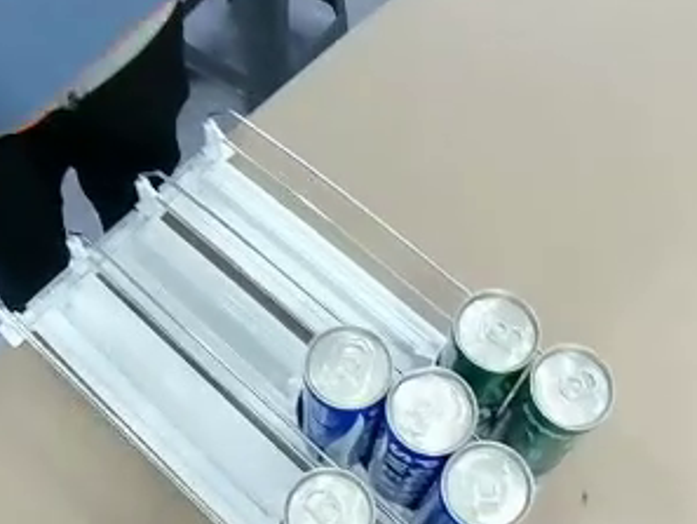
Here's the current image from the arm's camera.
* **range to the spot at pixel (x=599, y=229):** 70 centimeters
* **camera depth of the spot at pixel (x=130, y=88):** 83 centimeters
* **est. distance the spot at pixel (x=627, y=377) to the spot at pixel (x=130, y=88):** 55 centimeters
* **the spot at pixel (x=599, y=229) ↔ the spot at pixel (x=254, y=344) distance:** 30 centimeters
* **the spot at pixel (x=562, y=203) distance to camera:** 70 centimeters
